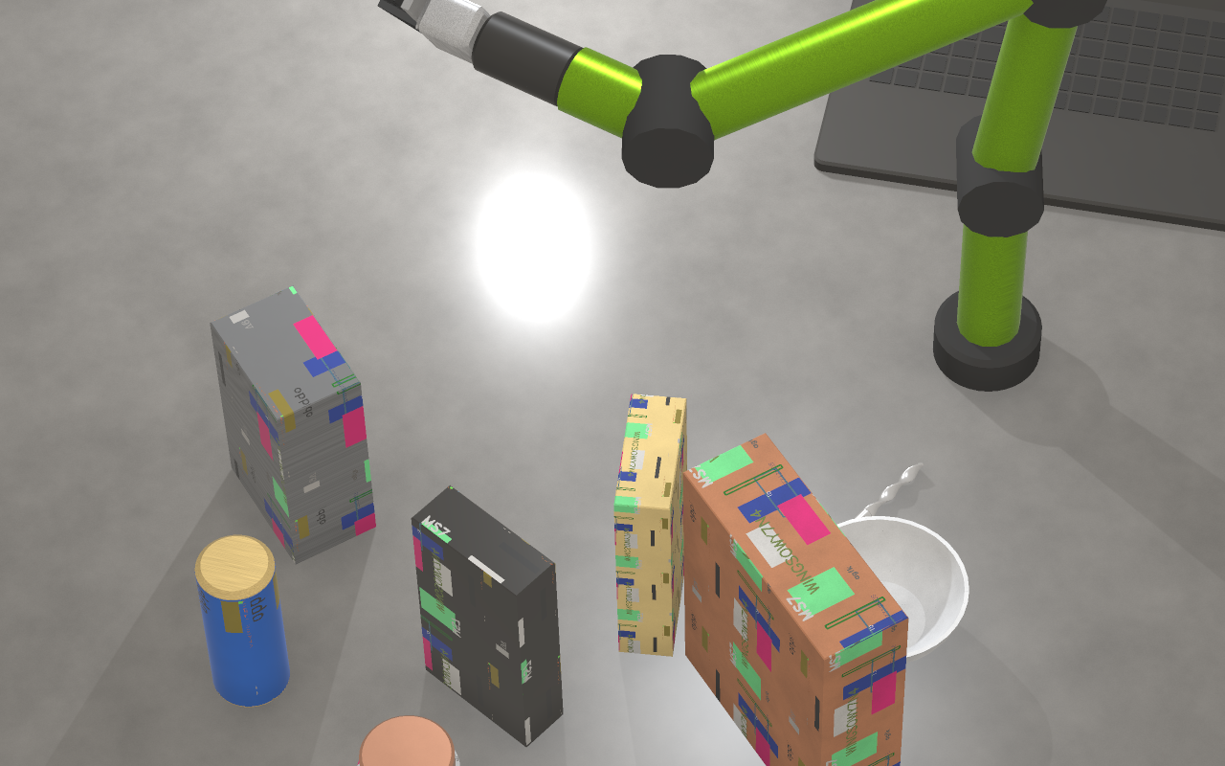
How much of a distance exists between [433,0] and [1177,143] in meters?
0.69

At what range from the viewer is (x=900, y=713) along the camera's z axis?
109.48 inches

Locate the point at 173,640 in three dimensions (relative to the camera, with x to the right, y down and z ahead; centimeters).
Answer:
(-30.3, 17.7, 295.3)

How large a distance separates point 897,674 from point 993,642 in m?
0.21

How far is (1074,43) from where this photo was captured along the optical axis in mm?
3265

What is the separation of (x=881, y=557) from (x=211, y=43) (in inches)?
28.00

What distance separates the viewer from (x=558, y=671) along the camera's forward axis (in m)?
2.86

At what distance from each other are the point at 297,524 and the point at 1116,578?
569mm

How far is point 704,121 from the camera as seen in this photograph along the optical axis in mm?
2735

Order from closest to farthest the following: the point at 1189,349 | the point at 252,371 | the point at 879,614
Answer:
the point at 879,614 < the point at 252,371 < the point at 1189,349

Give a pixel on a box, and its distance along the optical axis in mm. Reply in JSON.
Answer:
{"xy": [651, 525], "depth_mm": 2818}

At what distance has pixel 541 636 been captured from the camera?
2814mm

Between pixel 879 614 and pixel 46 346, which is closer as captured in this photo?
pixel 879 614

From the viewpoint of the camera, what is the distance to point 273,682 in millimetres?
2900

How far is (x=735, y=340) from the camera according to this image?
3.11 meters

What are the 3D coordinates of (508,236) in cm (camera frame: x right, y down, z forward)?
(-7.7, -10.9, 317.4)

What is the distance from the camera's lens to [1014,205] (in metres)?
2.92

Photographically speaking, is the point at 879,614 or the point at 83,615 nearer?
the point at 879,614
